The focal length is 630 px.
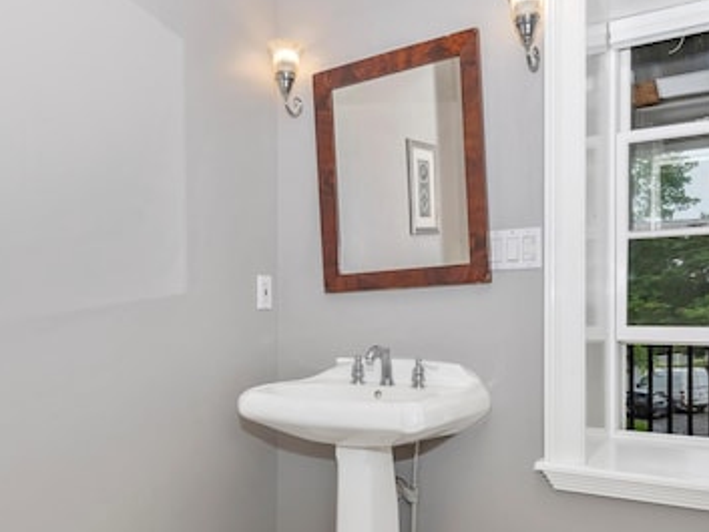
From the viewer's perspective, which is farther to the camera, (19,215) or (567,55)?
(567,55)

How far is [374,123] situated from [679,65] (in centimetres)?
96

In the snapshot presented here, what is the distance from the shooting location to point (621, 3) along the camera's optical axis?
6.45 feet

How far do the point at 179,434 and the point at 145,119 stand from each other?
920 millimetres

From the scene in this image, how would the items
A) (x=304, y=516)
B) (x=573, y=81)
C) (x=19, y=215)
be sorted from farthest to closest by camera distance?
1. (x=304, y=516)
2. (x=573, y=81)
3. (x=19, y=215)

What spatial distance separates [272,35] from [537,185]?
3.78 feet

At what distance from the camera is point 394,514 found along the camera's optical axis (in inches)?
68.1

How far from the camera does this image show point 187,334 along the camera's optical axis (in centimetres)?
192

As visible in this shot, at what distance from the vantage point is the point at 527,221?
1.86m

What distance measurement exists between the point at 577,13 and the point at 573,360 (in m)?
0.95

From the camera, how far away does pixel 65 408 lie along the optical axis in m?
1.55

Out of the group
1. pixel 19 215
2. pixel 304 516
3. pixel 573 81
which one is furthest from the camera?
pixel 304 516

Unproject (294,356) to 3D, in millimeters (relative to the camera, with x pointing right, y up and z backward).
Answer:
(-216, -333, -2247)

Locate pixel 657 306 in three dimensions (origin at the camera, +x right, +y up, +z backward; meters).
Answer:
(0.96, -0.13, -1.97)

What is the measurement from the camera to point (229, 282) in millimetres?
2095

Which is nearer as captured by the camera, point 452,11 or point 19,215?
point 19,215

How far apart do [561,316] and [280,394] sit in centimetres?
81

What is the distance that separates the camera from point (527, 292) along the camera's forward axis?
1.83 m

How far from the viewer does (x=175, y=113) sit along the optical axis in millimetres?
1951

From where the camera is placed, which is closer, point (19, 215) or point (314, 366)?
point (19, 215)

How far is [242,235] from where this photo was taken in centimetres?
216

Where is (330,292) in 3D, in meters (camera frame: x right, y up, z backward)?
(-0.08, -0.10, -2.18)

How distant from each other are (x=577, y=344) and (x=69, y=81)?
1494 mm
